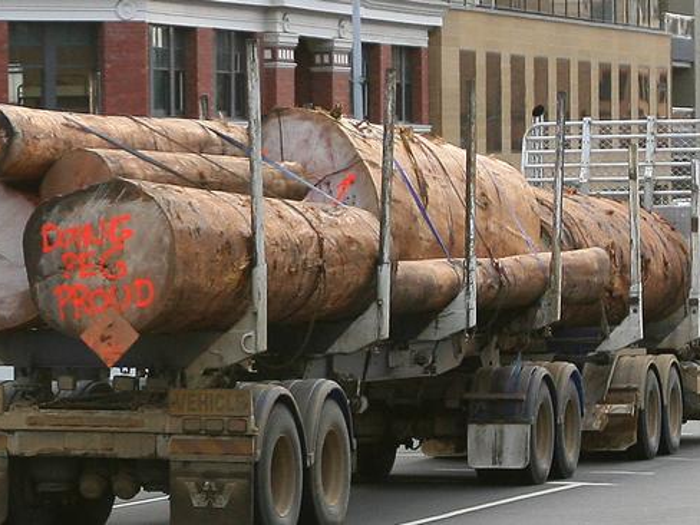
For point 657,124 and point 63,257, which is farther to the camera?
point 657,124

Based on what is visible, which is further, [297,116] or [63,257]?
[297,116]

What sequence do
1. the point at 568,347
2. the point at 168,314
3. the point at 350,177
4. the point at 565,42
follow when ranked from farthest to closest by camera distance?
the point at 565,42 > the point at 568,347 > the point at 350,177 > the point at 168,314

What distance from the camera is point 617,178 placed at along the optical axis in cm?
2896

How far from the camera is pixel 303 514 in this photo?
17.5m

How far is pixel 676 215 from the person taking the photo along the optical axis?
28279 millimetres

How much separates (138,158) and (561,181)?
7.03m

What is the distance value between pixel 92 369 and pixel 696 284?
39.7 feet

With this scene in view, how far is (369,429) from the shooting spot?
22.5m

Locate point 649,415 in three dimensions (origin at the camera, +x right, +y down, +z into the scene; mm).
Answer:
(3096, 1582, 25834)

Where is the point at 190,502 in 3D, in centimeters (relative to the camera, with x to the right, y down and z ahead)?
(-105, 158, 1636)

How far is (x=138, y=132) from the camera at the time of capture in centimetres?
1780

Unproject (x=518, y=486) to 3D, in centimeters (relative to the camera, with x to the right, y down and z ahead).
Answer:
(148, 198, 2197)

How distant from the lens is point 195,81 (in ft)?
133

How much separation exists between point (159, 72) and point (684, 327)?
14.1 metres

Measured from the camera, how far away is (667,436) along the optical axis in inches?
1036

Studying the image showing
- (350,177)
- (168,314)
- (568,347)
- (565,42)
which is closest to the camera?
(168,314)

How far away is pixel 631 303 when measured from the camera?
2557 centimetres

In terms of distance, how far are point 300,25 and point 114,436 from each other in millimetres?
26914

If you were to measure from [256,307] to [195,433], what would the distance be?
920mm

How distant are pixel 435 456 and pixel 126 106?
14.6 metres

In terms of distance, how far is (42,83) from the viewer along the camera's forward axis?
38.6 m

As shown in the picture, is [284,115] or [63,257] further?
[284,115]
